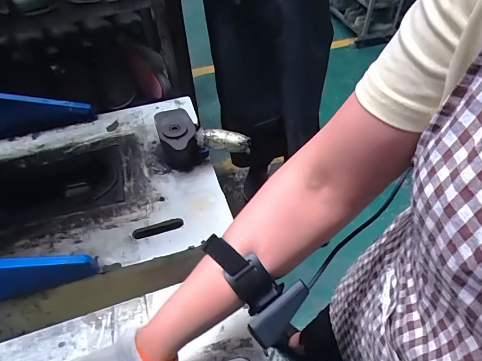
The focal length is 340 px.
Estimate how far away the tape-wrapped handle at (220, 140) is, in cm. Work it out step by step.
Edge pixels: (196, 134), (250, 145)
Real size ≈ 9.5 cm
Size in pixels = √((250 - 196)² + (145 - 134)²) = 55 px
Depth = focal length × real size / size in pixels = 340 × 9.5 / 55 = 58.7 cm
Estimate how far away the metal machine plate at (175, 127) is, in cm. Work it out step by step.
Edge pixels: (156, 128), (196, 128)
Real size ≈ 7.1 cm
Size in pixels = 196 - 156 = 40 px
Depth = focal length × real size / size in pixels = 340 × 7.1 / 40 = 60.4 cm
